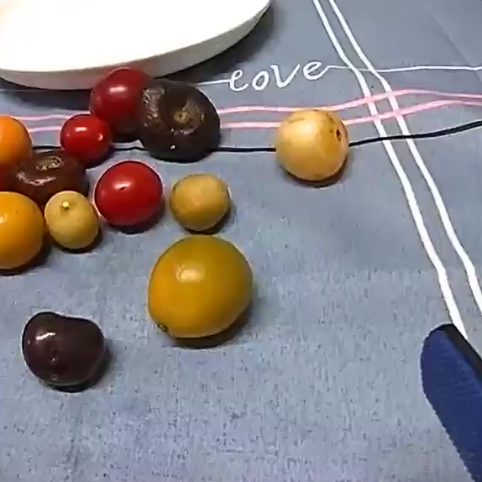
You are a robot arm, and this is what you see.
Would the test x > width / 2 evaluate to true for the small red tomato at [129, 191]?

no

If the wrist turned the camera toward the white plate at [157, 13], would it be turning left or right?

left

